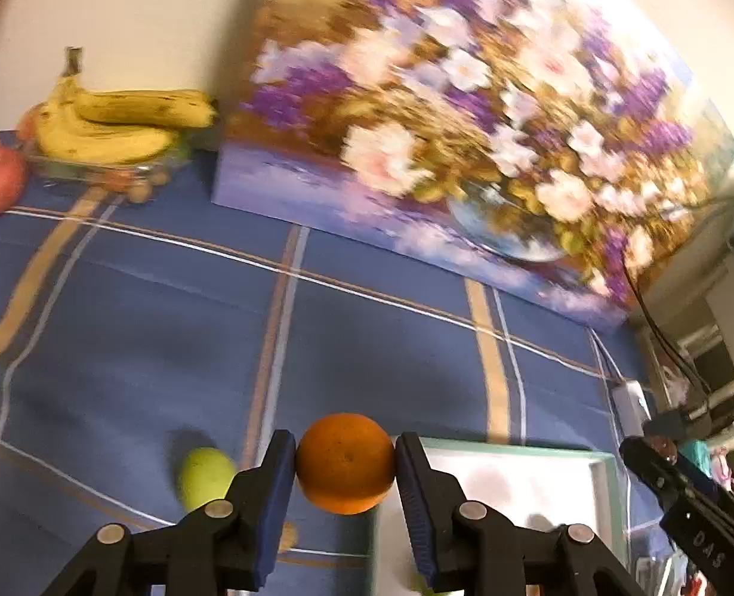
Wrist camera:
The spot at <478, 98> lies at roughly 28.8 centimeters from the camera.
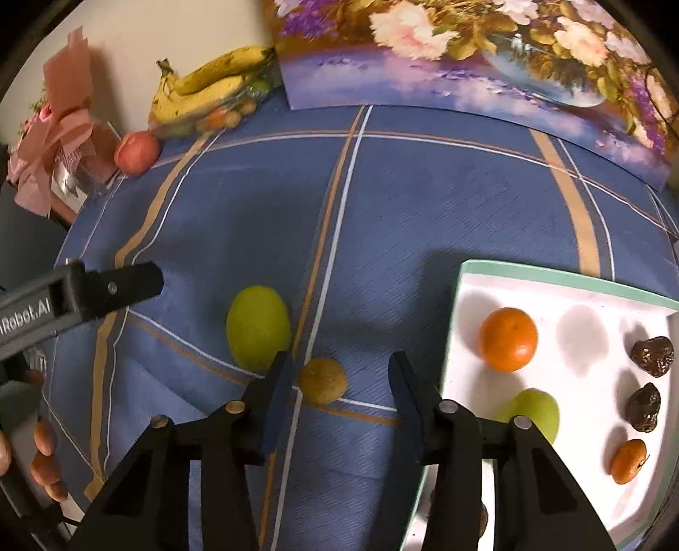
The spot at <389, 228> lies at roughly 17.1 centimeters from the camera.
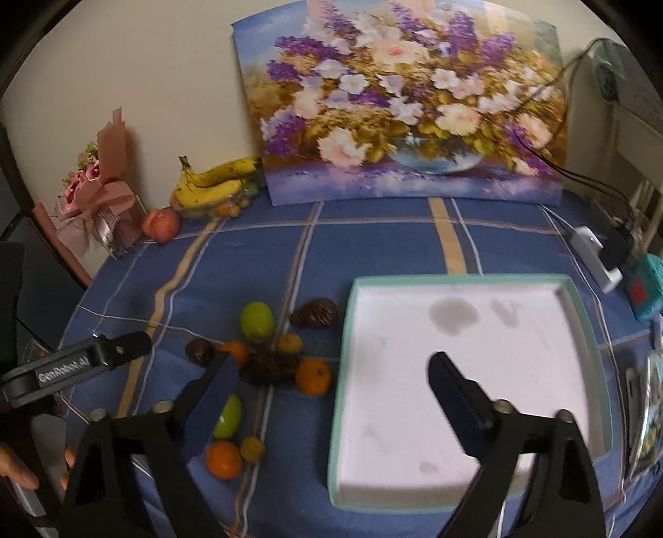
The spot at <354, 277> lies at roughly 31.3 centimeters from the camera.
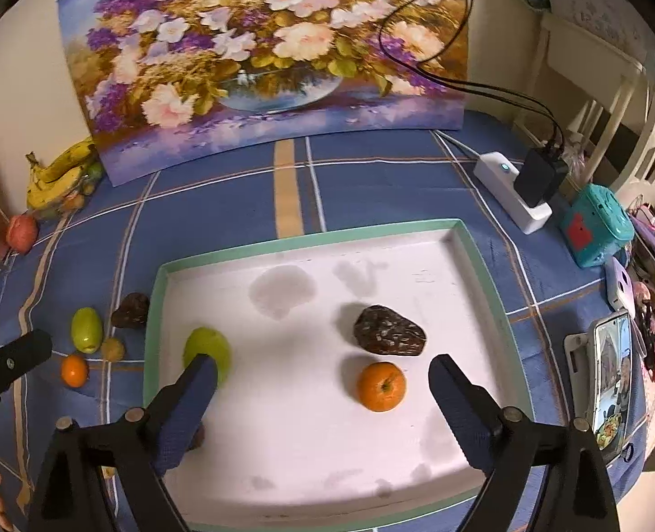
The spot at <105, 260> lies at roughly 26.7 centimeters from the camera.
